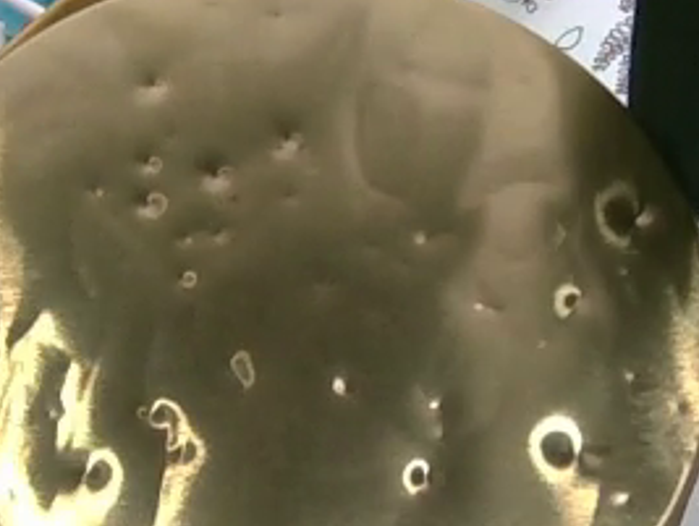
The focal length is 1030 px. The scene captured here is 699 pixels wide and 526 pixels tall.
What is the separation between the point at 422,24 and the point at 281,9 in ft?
0.050

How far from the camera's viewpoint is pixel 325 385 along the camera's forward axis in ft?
0.299

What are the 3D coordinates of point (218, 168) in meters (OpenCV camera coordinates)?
(-0.013, -0.009, 0.103)

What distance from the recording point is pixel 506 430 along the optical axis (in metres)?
0.089

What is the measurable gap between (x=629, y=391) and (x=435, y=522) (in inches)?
0.84

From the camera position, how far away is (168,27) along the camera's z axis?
113mm

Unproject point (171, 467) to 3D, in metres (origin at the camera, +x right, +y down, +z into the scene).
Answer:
(-0.015, 0.018, 0.087)

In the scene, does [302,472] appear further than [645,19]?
No

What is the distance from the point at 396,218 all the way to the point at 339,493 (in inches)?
1.11

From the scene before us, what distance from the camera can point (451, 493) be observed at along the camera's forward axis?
0.086m

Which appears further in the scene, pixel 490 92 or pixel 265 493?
pixel 490 92

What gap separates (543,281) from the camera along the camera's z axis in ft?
0.318

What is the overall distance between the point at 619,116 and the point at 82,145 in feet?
0.178

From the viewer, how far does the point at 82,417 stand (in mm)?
89

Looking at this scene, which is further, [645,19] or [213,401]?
[645,19]

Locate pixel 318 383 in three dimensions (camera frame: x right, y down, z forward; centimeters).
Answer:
(-0.3, 1.1, 9.1)

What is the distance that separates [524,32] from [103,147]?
0.046 meters

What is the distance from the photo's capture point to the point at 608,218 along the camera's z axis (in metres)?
0.101

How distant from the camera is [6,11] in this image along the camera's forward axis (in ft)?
0.615

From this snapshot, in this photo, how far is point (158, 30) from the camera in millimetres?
113
